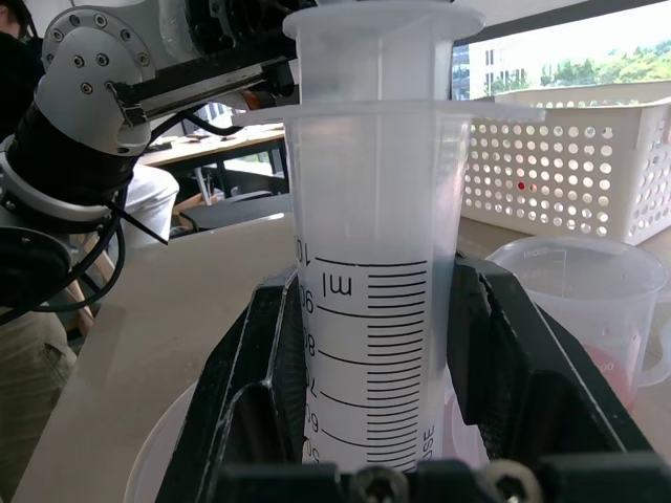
Estimate the true distance between pixel (153, 45) and pixel (101, 364).
Roughly 26.2 cm in a straight line.
Estimate the true distance between pixel (594, 228) and the graduated syringe at (373, 313).
Roughly 36.3 cm in a straight line.
Estimate the true distance between pixel (329, 435) and pixel (435, 319).
Roughly 3.6 cm in a straight line.
Estimate the true distance between pixel (123, 327) and pixel (67, 45).
Roughly 27.3 cm in a straight line.
Report the depth value at pixel (594, 228).
It's 36.1 cm away.
